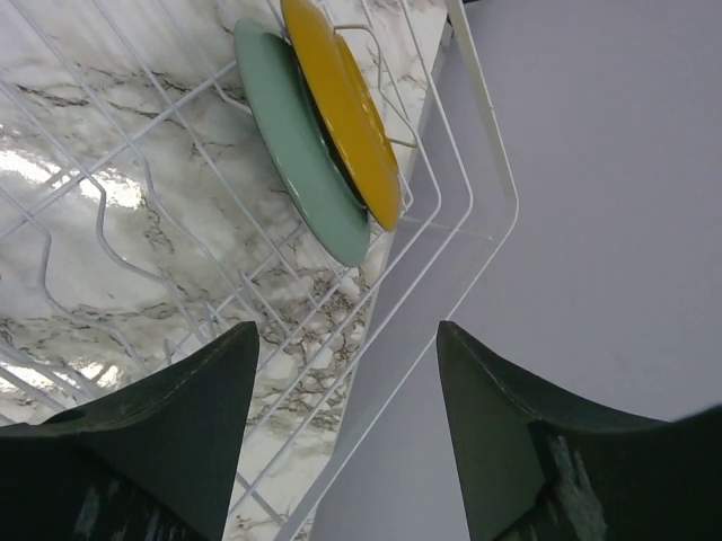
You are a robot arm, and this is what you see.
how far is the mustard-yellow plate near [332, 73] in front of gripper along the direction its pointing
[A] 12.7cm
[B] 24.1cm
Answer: [A] 12.7cm
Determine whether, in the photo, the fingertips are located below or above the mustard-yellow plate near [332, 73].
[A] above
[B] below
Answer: [B] below
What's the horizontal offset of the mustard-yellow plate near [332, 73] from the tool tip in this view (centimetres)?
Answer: left 0.8cm
